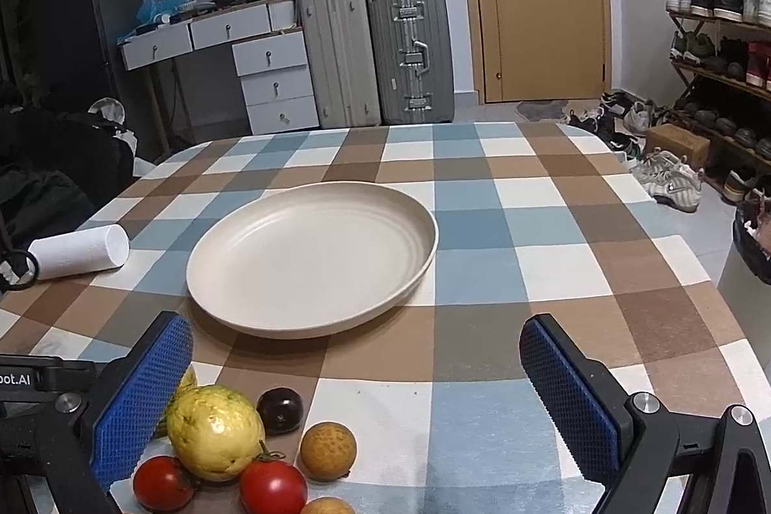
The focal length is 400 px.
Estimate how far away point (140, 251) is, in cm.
37.5
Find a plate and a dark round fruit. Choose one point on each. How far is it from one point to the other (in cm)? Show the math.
Plate: pixel (310, 261), depth ≈ 31.9 cm
Dark round fruit: pixel (281, 407), depth ≈ 18.3 cm
Gap across the image ≈ 5.9 cm
Depth gap = 31.9 - 18.3 = 13.6 cm
Straight-line distance = √(gap across the image² + depth gap²) = √(5.9² + 13.6²) = 14.8 cm
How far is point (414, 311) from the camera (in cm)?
25.8
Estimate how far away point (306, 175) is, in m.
0.486
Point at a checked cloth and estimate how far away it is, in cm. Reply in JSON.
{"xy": [468, 495], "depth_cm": 14.1}
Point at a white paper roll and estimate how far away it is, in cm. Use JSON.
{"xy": [94, 249], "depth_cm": 33.0}
